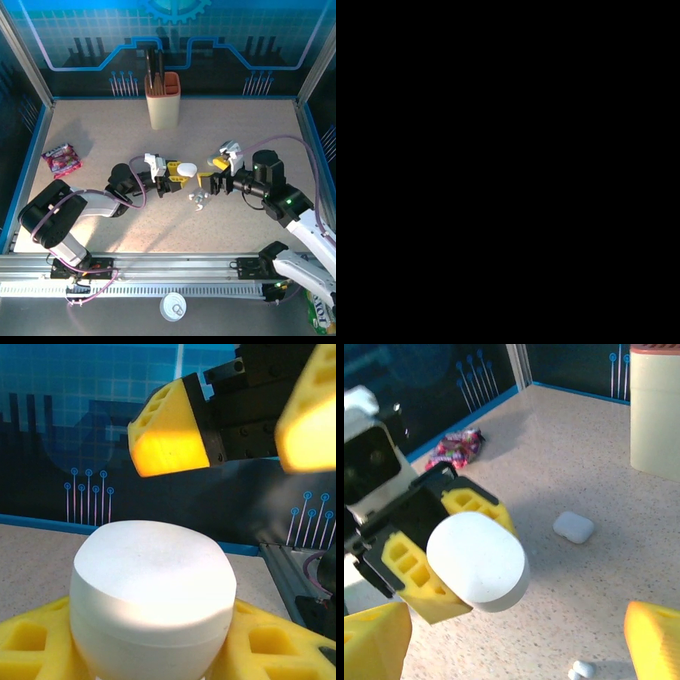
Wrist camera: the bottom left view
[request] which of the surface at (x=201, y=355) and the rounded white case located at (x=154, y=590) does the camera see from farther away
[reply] The surface at (x=201, y=355).
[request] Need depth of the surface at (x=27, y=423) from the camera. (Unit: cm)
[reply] Approximately 65.7 centimeters.
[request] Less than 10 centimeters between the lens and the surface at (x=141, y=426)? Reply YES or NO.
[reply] NO.
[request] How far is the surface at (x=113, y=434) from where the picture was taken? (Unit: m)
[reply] Approximately 0.650 meters.
